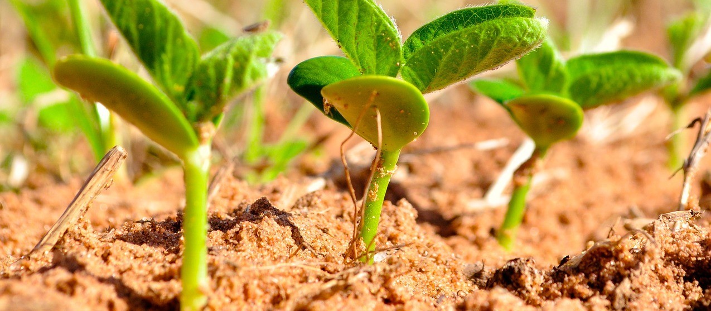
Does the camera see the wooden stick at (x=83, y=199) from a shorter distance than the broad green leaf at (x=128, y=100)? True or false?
False.

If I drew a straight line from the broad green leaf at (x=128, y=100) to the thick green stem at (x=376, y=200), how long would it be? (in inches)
Roughly 2.2 inches.

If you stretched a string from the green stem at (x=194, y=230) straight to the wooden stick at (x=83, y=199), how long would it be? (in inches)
Roughly 1.5 inches.

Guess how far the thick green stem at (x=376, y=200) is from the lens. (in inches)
Roughly 6.5 inches.

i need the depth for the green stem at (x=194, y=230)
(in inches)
Roughly 5.6 inches.

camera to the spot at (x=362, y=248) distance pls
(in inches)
Roughly 6.5 inches.

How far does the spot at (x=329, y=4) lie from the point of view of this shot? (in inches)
Roughly 6.1 inches.

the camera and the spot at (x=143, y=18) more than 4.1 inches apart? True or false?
True.

